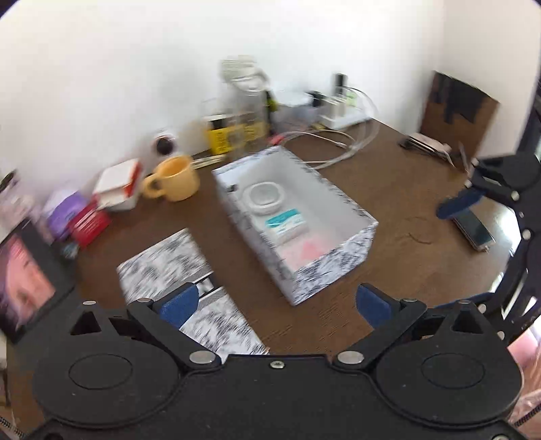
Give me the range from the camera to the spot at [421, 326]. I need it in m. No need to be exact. The depth is 0.08 m.
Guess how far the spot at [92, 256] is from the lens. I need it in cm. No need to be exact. Approximately 47 cm.
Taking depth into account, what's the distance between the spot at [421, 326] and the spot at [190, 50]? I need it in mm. It's about 716 mm.
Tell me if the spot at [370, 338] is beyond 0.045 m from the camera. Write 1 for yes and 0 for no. 1
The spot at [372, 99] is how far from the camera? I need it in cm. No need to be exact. Its depth is about 95 cm.
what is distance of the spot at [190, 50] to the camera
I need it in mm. About 519 mm from the camera.
